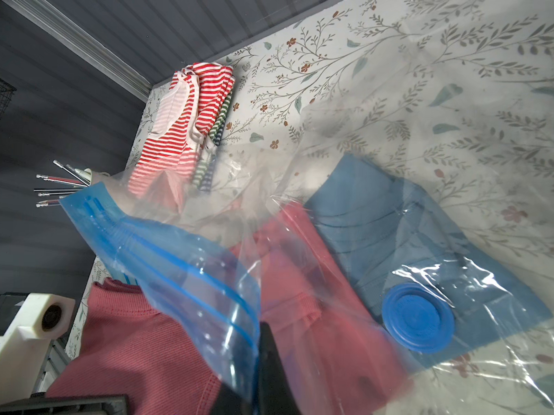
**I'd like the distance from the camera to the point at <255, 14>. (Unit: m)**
0.469 metres

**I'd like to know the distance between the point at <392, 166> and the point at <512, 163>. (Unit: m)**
0.095 metres

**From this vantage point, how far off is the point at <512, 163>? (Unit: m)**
0.227 metres

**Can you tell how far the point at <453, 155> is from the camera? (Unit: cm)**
25.1 centimetres

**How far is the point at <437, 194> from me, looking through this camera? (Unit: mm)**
248 millimetres

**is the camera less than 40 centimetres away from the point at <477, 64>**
Yep

